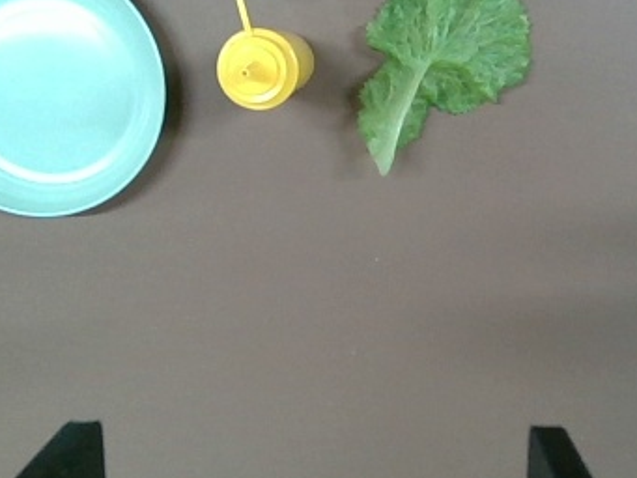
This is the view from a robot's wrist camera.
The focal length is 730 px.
the yellow squeeze bottle at [264, 68] depth estimate ... 16.1 inches
the ruffled green lettuce leaf at [445, 51] distance to camera ... 20.5 inches
true distance the yellow squeeze bottle at [264, 68] to the mint green plate at [32, 84] ... 9.8 inches
depth at the mint green plate at [32, 84] ... 22.3 inches
depth reading for pixel [155, 251] ... 23.7 inches
pixel [544, 404] depth from viewpoint ... 24.2 inches
pixel [507, 458] depth estimate ... 24.8 inches
